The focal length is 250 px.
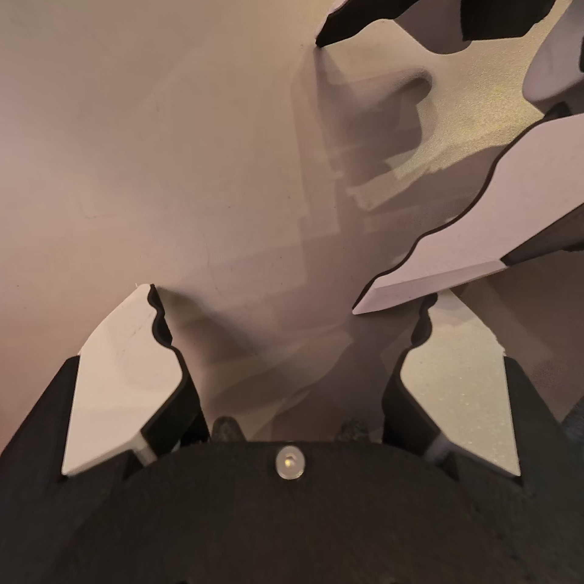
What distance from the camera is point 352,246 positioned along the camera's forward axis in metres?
0.14

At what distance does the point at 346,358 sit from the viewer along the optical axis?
13.0 centimetres

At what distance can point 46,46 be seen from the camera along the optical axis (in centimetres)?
14.4

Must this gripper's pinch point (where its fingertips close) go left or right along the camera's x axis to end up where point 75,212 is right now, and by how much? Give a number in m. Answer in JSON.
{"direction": "left", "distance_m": 0.121}

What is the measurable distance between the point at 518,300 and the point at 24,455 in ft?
0.65

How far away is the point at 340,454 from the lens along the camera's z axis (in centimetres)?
5.0

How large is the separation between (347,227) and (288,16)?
132 mm

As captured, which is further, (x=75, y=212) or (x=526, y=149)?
(x=75, y=212)

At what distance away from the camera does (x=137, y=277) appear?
0.439 ft

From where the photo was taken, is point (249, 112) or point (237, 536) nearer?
point (237, 536)

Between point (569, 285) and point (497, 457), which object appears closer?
point (497, 457)

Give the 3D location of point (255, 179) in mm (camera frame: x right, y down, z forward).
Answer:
(-20, -63, 138)

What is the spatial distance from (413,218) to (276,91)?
0.11 metres

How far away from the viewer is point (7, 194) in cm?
13.7

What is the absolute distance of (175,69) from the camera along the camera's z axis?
143 mm

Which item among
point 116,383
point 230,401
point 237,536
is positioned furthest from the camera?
point 230,401

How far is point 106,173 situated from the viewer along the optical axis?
138 millimetres

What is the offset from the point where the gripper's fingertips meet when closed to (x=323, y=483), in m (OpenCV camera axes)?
(0.005, 0.046, -0.097)

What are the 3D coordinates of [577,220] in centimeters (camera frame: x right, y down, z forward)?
(7.7, -1.9, 6.6)

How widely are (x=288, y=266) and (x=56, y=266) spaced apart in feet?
0.42

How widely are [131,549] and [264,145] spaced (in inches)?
6.31

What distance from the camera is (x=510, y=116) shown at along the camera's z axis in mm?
140

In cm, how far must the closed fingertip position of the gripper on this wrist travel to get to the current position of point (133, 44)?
16.4

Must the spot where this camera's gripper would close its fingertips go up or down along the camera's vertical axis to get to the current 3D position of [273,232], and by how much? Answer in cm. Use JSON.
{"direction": "up", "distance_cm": 2.2}

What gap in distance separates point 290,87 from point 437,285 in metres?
0.14

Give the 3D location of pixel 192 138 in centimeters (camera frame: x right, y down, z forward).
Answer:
(-5.7, -8.8, 14.0)

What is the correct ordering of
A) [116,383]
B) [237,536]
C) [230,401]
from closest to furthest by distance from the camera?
[237,536] → [116,383] → [230,401]
